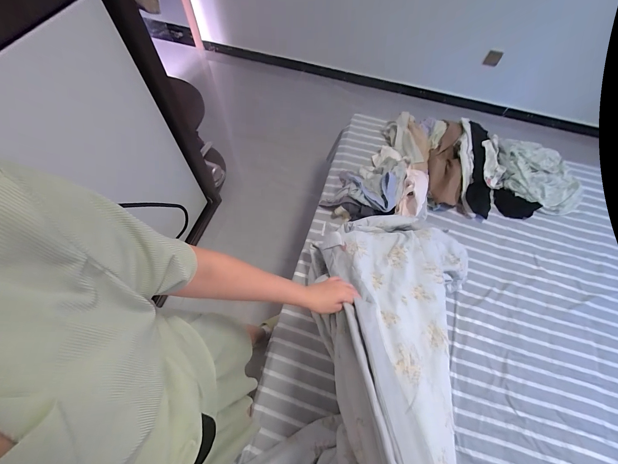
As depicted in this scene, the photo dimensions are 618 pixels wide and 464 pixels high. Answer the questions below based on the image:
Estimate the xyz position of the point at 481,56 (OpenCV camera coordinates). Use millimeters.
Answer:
(1118, -1142, 1719)

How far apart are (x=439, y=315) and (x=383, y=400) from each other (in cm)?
31.1

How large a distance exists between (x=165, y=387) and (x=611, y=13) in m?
2.64

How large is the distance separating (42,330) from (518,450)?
1.05m

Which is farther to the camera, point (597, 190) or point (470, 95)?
point (470, 95)

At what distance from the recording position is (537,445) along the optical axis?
713 millimetres

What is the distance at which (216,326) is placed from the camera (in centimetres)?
53.3

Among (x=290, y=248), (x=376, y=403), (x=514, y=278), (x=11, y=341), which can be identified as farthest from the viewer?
(x=290, y=248)

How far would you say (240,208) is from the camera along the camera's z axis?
1.79 m

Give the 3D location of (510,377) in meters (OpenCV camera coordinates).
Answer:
(0.600, 0.432, 0.787)

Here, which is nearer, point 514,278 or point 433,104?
point 514,278

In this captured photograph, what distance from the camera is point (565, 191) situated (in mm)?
1051

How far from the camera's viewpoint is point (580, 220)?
1020mm

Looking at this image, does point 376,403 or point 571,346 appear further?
point 571,346

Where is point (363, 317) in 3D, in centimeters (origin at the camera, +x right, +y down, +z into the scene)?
(10.5, 16.5, 50.8)

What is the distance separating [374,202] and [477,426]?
0.71m

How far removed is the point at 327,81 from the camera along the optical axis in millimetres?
2166

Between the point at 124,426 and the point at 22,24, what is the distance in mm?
976

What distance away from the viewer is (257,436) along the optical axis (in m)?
0.69

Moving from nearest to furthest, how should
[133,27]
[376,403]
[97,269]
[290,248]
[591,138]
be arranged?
[97,269] → [376,403] → [133,27] → [290,248] → [591,138]

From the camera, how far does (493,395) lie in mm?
768

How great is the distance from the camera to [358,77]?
2.01 m

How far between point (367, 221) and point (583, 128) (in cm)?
219.6
